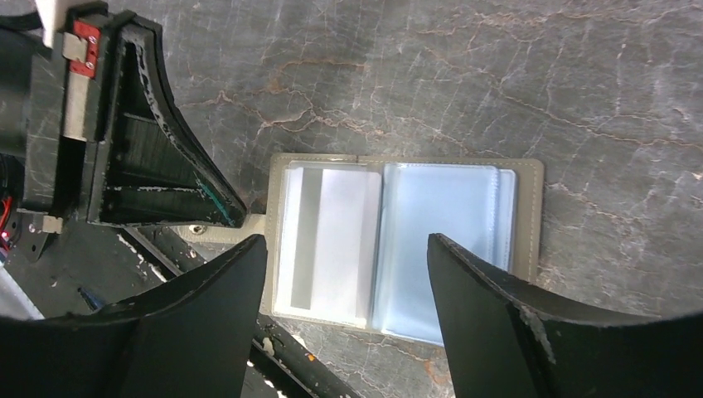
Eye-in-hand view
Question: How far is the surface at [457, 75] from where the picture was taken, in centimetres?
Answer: I'd say 20.2cm.

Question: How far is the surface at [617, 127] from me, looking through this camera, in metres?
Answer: Maybe 0.172m.

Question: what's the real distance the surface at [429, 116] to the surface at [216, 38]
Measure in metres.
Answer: About 0.178m.

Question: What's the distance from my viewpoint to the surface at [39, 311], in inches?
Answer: 13.0in from the camera.

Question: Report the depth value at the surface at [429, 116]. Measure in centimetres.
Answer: Close to 20.6cm.

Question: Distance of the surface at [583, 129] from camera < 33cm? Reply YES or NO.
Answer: YES

